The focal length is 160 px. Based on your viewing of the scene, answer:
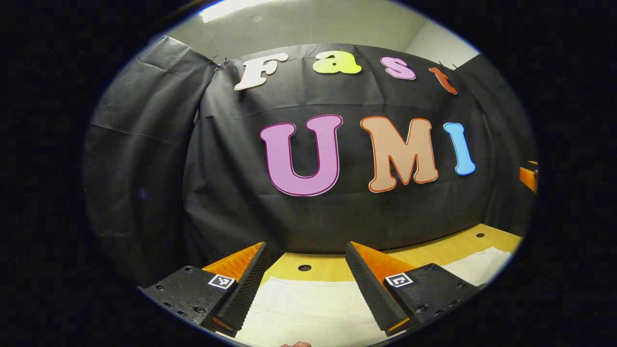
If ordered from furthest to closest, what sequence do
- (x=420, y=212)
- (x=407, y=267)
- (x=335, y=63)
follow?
1. (x=335, y=63)
2. (x=420, y=212)
3. (x=407, y=267)

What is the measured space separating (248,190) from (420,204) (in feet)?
2.229

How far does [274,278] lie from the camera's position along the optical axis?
0.429 meters

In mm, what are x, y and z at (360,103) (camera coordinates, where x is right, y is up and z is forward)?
(209, 329, 524)

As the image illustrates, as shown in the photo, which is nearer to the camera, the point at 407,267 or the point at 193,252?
the point at 407,267

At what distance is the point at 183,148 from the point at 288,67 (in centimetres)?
66.1

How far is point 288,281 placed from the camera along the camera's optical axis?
0.407 metres

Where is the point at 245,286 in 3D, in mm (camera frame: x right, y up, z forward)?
(-37, -74, 64)

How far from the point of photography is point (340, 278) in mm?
408

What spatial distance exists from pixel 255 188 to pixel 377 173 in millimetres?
459

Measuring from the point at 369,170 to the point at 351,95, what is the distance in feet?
1.155

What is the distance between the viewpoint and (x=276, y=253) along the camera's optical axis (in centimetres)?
62.8

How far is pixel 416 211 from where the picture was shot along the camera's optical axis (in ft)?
1.543

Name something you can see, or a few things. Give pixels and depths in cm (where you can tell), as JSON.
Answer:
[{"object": "trousers", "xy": [308, 308]}, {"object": "black cloth wall", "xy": [241, 212], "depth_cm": 59.6}, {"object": "table", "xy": [332, 270], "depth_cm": 47.4}]

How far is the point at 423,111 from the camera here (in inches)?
18.81

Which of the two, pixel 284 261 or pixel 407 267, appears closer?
pixel 407 267

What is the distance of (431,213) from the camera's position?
449mm

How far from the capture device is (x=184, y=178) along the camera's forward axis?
545 mm
